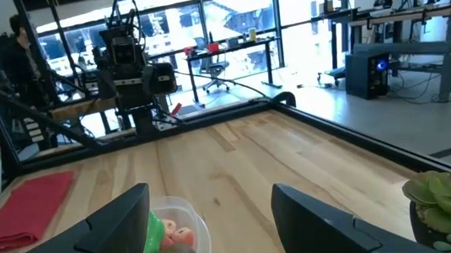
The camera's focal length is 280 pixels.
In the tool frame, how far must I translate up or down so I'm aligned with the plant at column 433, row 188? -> Shift 60 mm down.
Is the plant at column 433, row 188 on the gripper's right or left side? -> right
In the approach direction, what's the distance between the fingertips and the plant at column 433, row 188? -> About 113 mm along the axis.
